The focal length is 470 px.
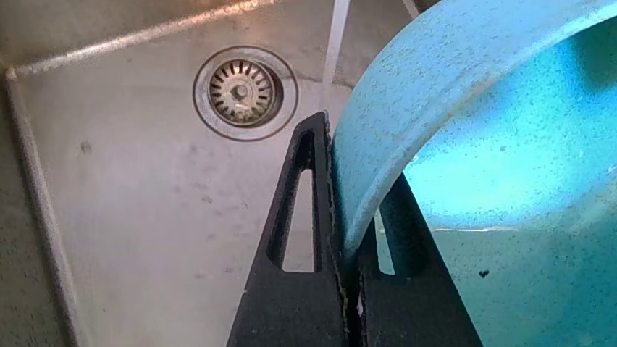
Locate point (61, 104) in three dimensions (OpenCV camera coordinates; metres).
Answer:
(-0.268, -0.075, 0.496)

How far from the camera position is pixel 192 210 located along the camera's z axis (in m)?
0.485

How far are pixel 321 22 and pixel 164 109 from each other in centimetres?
21.2

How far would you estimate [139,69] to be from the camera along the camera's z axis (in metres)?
0.519

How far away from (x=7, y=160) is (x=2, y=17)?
0.455 ft

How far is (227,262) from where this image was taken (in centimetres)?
47.4

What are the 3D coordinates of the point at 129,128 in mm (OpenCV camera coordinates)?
(-193, -49, 500)

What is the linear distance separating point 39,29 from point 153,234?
0.240m

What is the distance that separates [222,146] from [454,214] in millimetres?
358

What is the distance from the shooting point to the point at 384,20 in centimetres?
56.2

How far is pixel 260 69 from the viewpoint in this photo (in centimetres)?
53.7

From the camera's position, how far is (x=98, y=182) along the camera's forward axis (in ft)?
1.573

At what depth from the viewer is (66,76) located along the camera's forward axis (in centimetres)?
50.6

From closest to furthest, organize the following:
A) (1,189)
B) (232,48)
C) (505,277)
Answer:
(505,277) < (1,189) < (232,48)

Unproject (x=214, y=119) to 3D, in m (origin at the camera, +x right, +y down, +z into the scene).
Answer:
(-0.104, -0.060, 0.515)

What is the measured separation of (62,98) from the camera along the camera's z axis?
49.9cm

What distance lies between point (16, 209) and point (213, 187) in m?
0.183

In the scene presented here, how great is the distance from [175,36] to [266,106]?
0.136 meters

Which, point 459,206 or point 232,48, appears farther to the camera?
point 232,48

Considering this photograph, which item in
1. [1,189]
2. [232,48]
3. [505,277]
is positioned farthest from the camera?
[232,48]

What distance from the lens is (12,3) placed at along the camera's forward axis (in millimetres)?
423

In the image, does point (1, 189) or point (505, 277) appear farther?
point (1, 189)

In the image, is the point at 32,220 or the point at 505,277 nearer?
the point at 505,277
